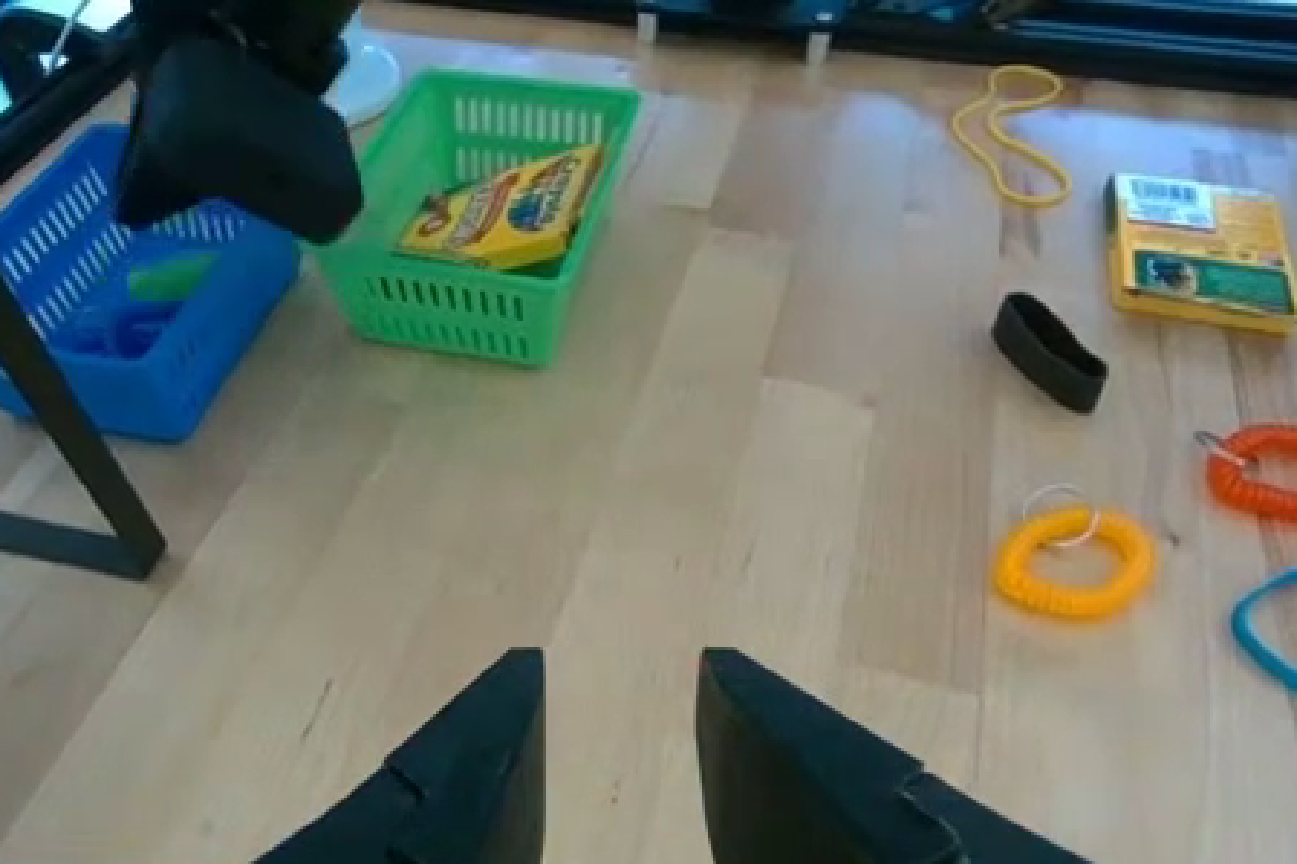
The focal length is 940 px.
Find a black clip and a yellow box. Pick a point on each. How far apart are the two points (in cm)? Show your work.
Black clip: pixel (1050, 351), depth ≈ 38.4 cm
Yellow box: pixel (498, 212), depth ≈ 42.2 cm
Offset in the image plane ≈ 24.0 cm
Depth offset = 42.2 - 38.4 = 3.8 cm
Total distance = √(offset in the image plane² + depth offset²) = √(24.0² + 3.8²) = 24.3 cm
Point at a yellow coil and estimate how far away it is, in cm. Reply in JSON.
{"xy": [1078, 559], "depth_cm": 33.5}
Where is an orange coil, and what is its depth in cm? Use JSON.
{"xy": [1286, 472], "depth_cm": 35.7}
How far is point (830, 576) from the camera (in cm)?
33.5
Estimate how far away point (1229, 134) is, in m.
0.509
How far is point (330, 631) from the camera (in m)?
0.329
